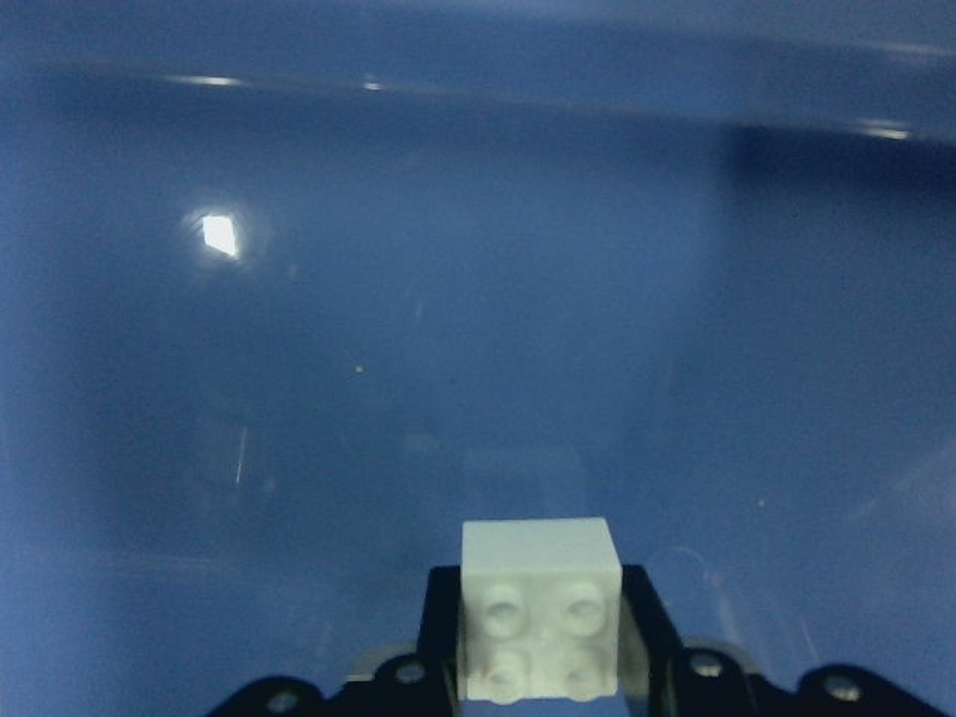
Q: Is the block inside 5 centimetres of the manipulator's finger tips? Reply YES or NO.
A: YES.
